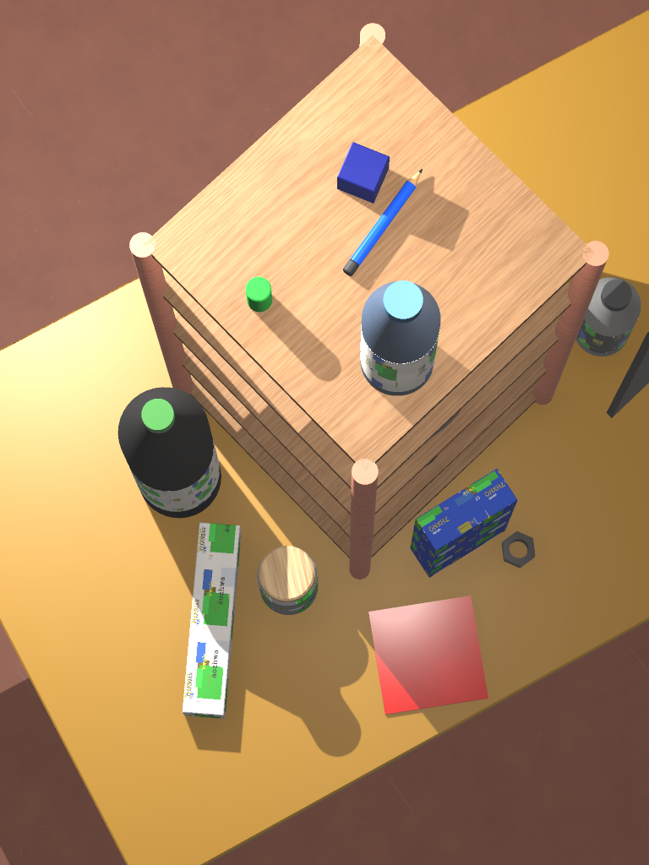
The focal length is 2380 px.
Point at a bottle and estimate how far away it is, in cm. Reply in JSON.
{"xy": [609, 318], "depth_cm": 242.1}
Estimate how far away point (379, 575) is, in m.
2.489
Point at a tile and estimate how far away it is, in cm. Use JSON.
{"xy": [428, 655], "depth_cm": 246.7}
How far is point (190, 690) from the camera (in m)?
2.425
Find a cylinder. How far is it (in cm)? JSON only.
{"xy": [259, 294], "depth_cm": 195.9}
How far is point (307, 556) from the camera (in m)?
2.395
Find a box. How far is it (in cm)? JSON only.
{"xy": [462, 523], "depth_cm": 231.6}
